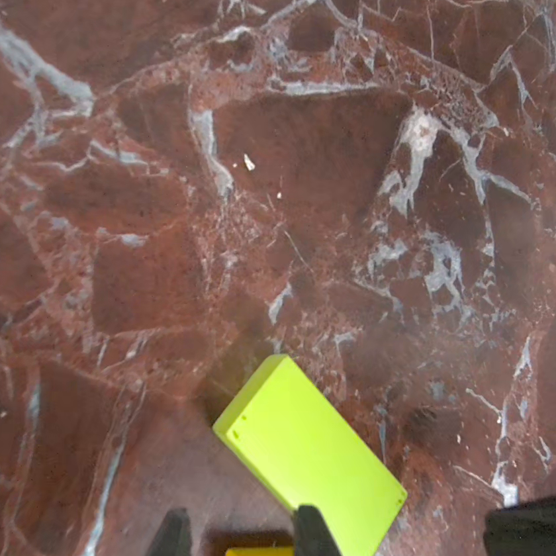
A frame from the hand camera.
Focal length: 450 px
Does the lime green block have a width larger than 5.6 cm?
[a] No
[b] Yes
[a]

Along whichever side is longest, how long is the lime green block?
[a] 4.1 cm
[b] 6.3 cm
[b]

